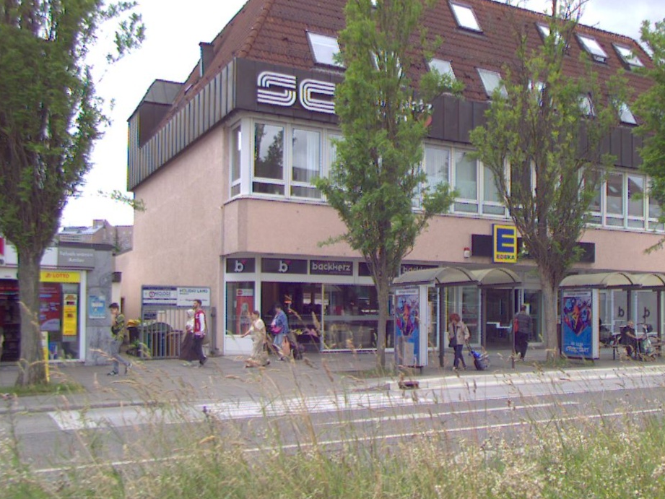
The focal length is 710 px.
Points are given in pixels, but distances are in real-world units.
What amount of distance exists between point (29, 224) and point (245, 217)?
311 inches

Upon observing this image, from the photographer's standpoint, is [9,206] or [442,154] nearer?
[9,206]

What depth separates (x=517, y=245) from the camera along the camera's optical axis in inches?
832

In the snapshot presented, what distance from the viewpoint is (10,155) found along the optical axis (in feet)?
46.8

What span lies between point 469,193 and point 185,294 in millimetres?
10502

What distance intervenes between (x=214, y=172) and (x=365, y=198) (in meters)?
8.00

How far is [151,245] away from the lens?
31753 mm

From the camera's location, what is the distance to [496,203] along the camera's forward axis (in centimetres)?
2617

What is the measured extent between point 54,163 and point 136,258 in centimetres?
2051

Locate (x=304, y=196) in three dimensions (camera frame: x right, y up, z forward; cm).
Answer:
(-84, 159, 2246)

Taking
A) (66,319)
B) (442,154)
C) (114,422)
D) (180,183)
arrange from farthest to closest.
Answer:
(180,183) > (442,154) > (66,319) > (114,422)

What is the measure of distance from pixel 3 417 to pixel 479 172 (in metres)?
19.0

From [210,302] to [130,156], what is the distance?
14.5 metres

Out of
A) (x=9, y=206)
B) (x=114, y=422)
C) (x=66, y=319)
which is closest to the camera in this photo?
(x=114, y=422)

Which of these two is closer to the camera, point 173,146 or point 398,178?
point 398,178

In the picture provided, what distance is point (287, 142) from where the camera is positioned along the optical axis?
885 inches

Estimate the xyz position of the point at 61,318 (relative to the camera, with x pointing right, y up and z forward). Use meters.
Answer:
(-7.28, -1.82, 19.49)

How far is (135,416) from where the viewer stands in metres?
10.4

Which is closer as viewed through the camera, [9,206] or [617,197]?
[9,206]

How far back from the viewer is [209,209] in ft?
78.7

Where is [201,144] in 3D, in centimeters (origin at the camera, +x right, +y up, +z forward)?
(-446, 345, 2502)

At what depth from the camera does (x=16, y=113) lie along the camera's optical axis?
45.5 ft

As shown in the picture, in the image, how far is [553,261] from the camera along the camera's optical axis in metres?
20.9
